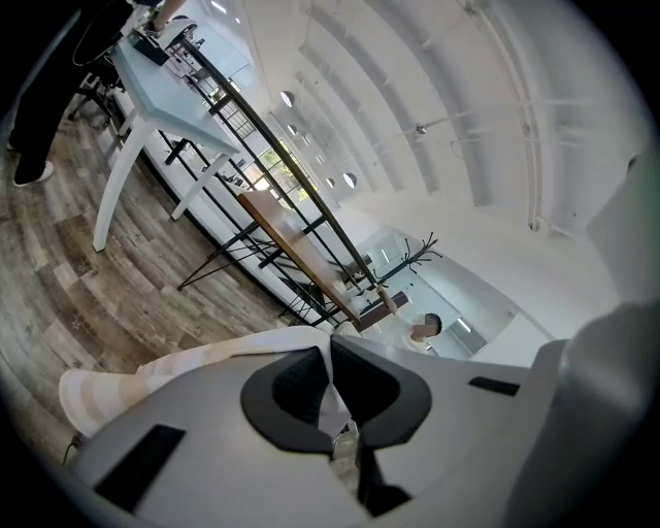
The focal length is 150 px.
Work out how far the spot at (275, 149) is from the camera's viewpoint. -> I'd say 91.4 cm.
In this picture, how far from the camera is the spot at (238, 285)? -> 124.0 cm.
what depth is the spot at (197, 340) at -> Somewhere near 66.8 cm.
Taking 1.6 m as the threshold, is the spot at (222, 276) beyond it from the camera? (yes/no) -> no
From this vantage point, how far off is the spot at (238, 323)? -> It's 101.6 cm away.
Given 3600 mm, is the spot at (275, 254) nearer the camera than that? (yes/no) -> yes
